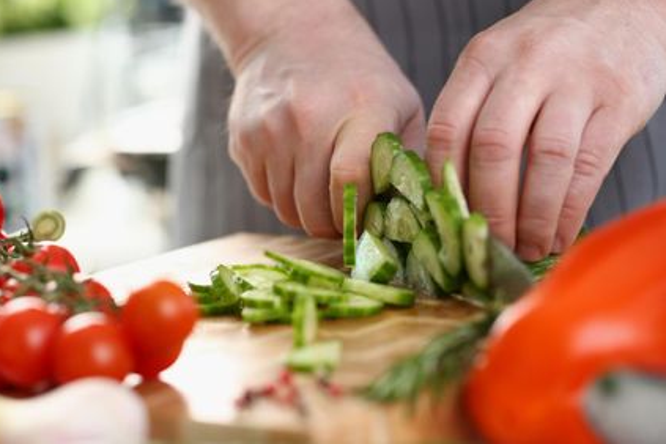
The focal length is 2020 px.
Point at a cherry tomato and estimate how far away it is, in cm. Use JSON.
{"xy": [24, 340], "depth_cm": 73.2}
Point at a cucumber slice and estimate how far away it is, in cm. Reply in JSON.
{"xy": [350, 224], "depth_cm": 89.3}
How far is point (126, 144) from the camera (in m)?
1.960
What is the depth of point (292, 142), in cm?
94.5
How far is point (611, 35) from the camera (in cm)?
89.5
